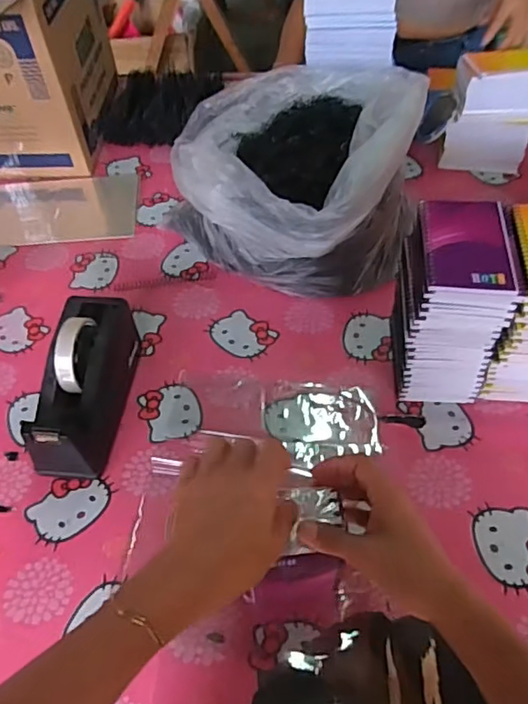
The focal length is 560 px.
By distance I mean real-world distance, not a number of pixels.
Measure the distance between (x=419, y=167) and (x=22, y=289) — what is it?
0.695 meters

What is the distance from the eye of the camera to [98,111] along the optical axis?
3.473 ft

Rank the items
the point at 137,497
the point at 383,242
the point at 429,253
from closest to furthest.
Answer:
the point at 429,253, the point at 137,497, the point at 383,242

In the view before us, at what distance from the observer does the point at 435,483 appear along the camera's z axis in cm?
61.5

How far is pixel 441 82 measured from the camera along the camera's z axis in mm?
1141

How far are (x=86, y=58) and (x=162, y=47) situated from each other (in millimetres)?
1420

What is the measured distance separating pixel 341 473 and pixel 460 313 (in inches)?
8.08

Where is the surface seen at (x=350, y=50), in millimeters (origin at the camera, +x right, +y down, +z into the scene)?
(133, -464, 859)

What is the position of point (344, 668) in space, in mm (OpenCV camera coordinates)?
(74, 290, 510)

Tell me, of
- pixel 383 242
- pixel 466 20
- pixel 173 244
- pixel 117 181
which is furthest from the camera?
pixel 466 20

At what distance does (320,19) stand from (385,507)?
29.19 inches

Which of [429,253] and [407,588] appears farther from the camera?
[429,253]

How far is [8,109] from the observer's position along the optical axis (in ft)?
3.054

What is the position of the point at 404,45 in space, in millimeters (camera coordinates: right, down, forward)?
(305, -663, 1208)

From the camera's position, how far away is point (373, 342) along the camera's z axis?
2.431ft

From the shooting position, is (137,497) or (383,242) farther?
(383,242)

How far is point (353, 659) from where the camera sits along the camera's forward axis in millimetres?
514

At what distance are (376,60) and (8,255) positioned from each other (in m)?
0.654

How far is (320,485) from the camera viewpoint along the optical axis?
1.554 feet

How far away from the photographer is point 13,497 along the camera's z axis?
630 millimetres

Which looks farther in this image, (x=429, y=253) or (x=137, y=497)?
(x=137, y=497)

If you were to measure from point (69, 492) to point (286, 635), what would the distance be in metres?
0.282

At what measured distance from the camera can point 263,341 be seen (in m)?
0.753
